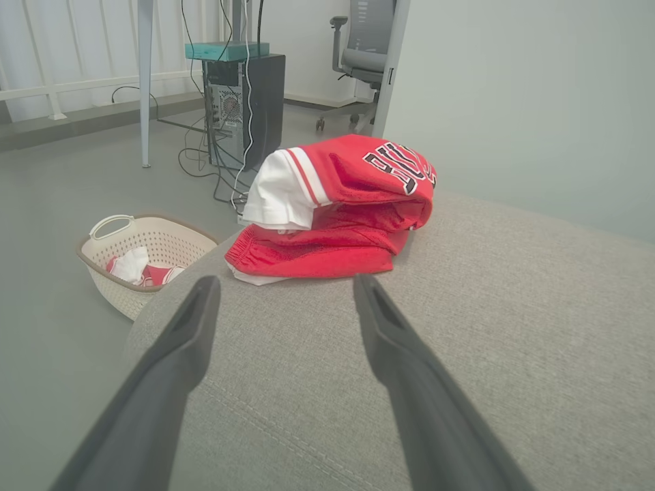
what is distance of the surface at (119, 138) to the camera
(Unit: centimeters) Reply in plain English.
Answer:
The surface at (119, 138) lies at roughly 190.7 centimeters from the camera.
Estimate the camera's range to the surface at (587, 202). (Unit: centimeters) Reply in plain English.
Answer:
Looking through the camera, the surface at (587, 202) is about 76.3 centimeters away.
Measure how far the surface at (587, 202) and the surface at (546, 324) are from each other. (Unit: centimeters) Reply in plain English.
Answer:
The vector from the surface at (587, 202) to the surface at (546, 324) has a length of 62.0 centimeters.
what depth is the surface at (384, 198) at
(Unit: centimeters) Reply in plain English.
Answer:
Seen from the camera, the surface at (384, 198) lies at a depth of 31.0 centimeters.
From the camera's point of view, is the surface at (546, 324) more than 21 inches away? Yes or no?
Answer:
no
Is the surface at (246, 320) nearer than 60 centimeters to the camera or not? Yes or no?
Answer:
yes
